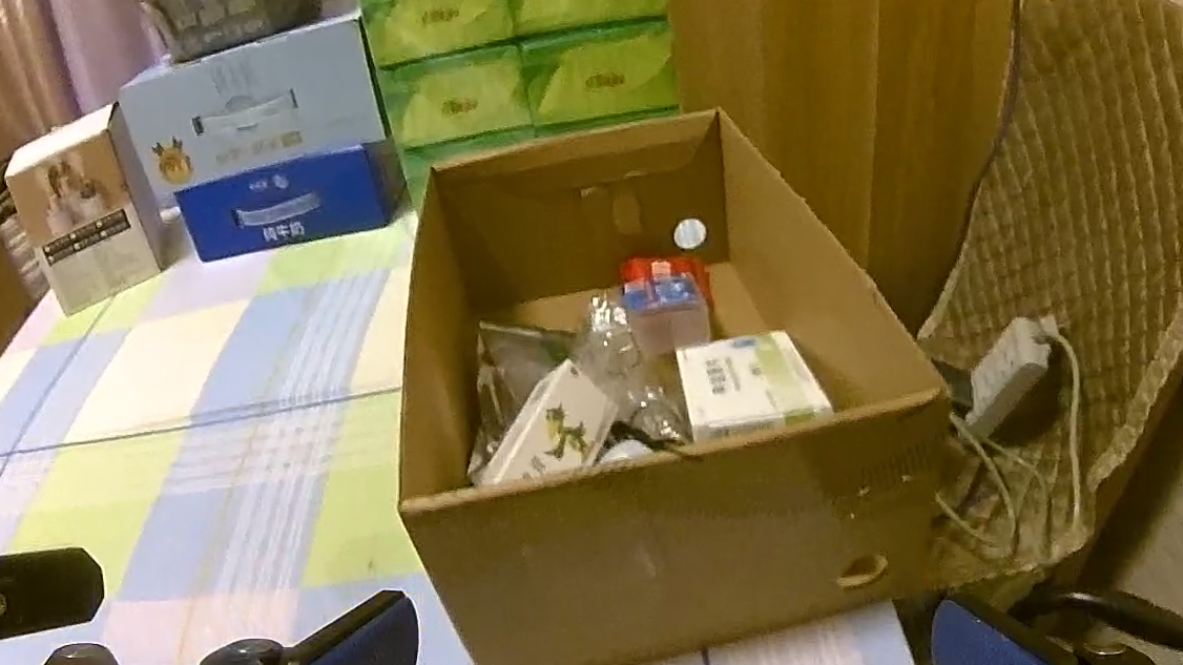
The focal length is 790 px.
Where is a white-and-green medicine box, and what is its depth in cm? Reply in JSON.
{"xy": [752, 383], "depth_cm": 43.1}
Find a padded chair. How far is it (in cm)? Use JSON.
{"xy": [1120, 273], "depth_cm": 68.8}
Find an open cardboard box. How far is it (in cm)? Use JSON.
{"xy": [658, 536], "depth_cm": 30.0}
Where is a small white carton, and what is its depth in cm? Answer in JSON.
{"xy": [553, 436], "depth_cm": 37.1}
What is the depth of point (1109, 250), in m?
0.702
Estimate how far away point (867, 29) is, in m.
0.866
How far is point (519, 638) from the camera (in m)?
0.324
